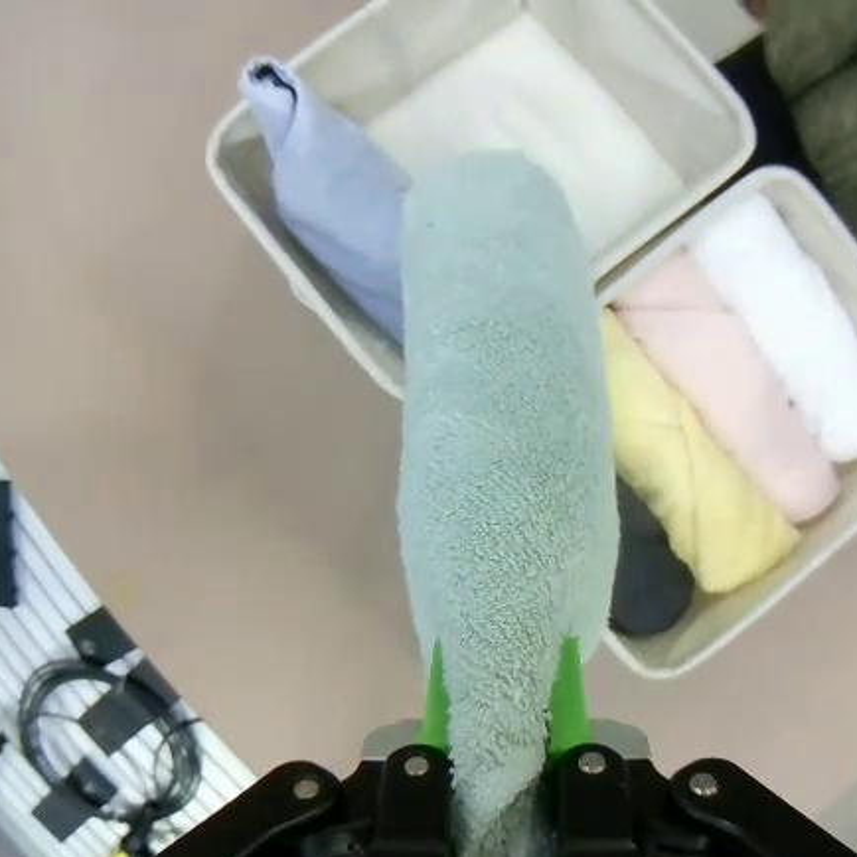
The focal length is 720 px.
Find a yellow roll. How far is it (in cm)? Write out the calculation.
Location: (729, 532)
Edges: (633, 484), (701, 428)
Size in the image = sqrt((701 - 633)^2 + (484 - 428)^2) = 88 px
Physical size: about 6.1 cm
Depth = focal length * physical size / size in the image = 720 * 6.1 / 88 = 49.9 cm
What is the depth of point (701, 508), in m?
0.468
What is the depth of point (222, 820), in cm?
9.1
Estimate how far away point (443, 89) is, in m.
0.493
